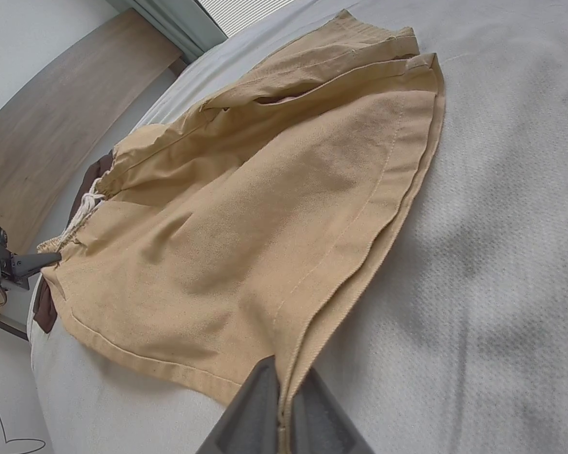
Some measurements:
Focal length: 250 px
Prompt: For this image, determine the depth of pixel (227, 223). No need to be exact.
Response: 14cm.

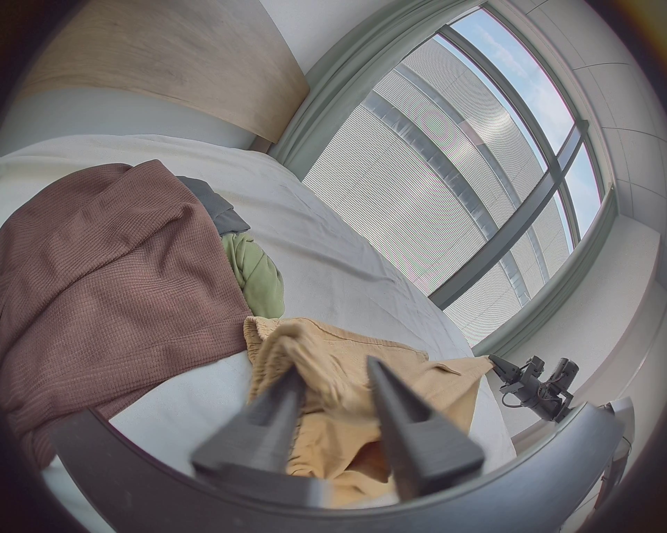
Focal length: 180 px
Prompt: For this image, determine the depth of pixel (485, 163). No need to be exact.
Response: 87cm.

